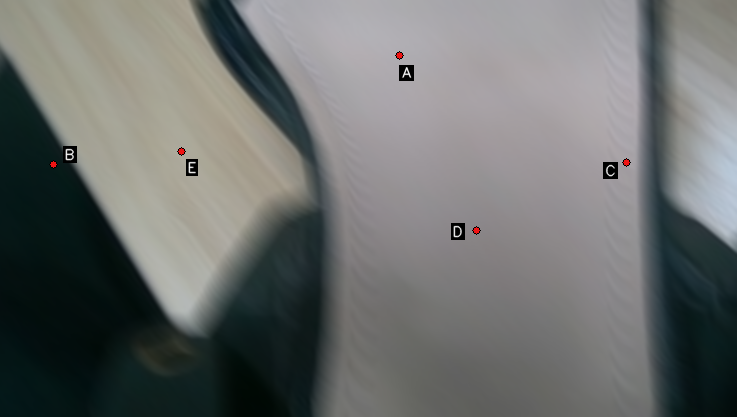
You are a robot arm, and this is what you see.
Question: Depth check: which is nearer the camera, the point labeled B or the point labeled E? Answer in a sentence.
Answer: The point labeled E is closer to the camera.

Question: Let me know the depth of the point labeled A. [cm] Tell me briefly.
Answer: 8.7 centimeters or so.

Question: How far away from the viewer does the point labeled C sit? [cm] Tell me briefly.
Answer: Roughly 7.8 centimeters from the viewpoint.

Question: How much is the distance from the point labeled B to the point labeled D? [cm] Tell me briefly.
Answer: About 23.9 centimeters apart.

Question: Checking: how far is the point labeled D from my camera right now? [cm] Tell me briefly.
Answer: 7.9 centimeters or so.

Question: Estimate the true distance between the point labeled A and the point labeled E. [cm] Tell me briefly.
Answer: roughly 15.6 centimeters

